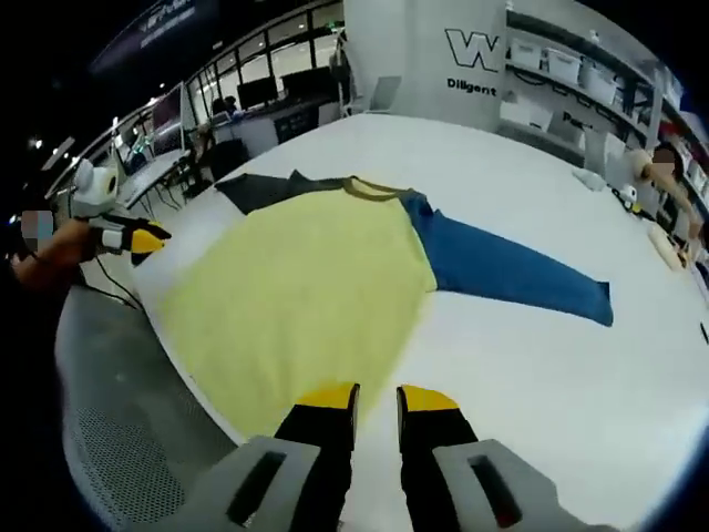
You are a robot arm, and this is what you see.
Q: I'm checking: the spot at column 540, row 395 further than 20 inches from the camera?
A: No.
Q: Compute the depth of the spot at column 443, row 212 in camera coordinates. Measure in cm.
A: 36.3
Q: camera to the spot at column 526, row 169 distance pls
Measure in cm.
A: 51.1
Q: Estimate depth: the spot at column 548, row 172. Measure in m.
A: 0.517
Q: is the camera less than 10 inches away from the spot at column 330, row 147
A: No.
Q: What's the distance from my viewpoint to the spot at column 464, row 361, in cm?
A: 20.7
